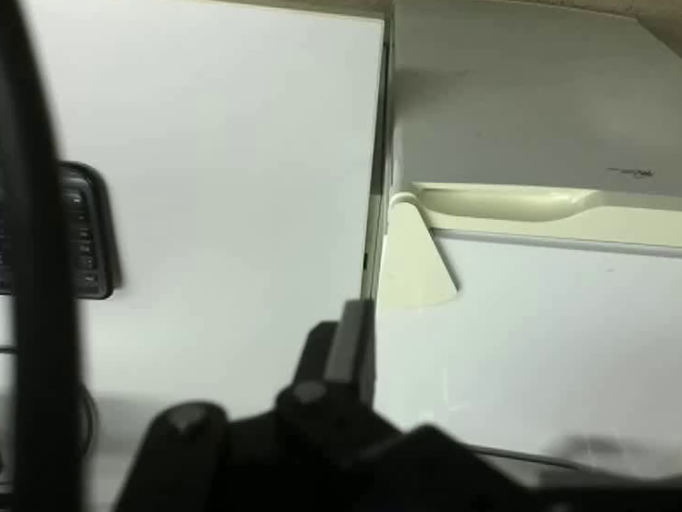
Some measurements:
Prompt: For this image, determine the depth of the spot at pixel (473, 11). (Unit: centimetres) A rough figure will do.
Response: Roughly 122 centimetres

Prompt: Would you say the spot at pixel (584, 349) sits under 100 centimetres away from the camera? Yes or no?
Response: Yes

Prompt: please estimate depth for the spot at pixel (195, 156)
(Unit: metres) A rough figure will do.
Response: Roughly 0.73 metres

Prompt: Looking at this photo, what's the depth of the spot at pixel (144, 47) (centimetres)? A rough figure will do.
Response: Roughly 68 centimetres

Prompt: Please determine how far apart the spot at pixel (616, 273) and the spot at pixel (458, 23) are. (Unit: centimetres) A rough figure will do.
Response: Roughly 65 centimetres

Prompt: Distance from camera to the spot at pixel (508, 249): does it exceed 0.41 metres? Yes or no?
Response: Yes

